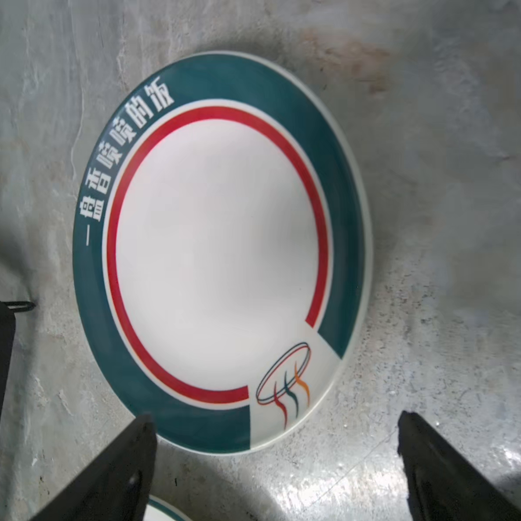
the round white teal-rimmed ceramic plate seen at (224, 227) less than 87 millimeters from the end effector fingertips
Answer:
no
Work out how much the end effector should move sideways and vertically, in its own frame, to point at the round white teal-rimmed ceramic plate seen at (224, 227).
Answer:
left by 31 millimeters; up by 22 millimeters
